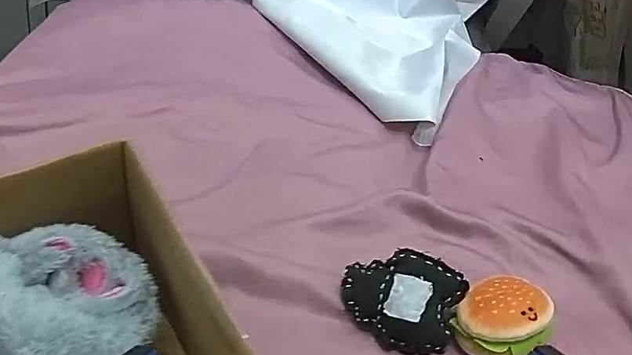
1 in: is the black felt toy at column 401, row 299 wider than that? Yes.
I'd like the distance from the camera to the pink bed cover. 17 in.
